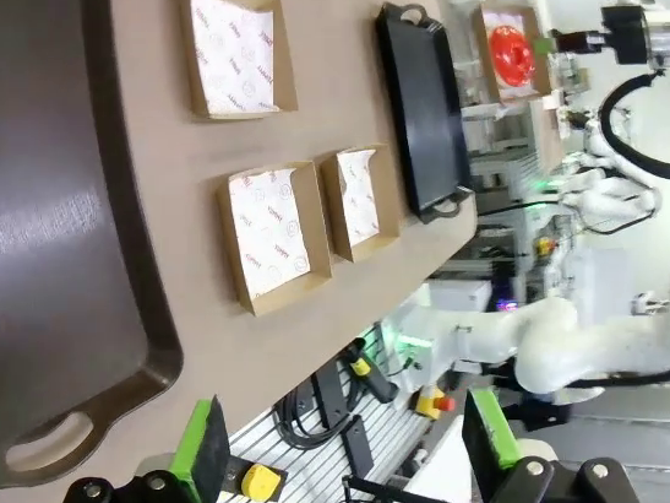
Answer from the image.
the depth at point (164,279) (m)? approximately 0.383 metres
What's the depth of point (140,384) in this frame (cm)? approximately 34.6 centimetres
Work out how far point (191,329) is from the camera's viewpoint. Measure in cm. approximately 40.6 centimetres
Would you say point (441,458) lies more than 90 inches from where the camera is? no
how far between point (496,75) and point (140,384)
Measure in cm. approximately 54.2 centimetres
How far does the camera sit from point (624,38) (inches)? approximately 18.4 inches
